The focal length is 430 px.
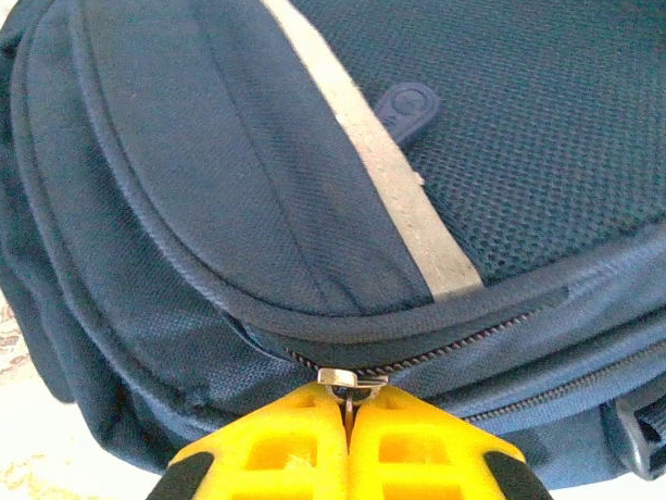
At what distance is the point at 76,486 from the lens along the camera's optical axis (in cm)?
21.0

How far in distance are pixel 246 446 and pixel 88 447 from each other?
197 millimetres

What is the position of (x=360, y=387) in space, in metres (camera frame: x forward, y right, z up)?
(0.082, 0.005, -0.027)

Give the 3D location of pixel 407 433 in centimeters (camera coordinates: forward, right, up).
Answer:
(7.1, 1.2, -3.0)

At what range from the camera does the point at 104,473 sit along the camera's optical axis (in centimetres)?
21.2

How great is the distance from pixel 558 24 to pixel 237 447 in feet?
0.443

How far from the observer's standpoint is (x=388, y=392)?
0.083m

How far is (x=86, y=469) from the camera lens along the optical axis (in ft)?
0.697

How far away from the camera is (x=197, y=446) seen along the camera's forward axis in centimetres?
6.6

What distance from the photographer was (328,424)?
7.1 cm

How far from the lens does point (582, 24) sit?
0.119 m

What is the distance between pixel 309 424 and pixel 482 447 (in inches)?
1.09

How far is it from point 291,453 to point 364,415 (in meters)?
0.014

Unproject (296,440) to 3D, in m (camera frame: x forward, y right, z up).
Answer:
(0.071, -0.006, -0.032)

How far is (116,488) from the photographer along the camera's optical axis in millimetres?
211

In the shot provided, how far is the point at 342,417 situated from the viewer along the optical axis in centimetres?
7.4

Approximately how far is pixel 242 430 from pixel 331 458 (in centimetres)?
1.7

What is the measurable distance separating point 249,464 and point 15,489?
22.0 cm
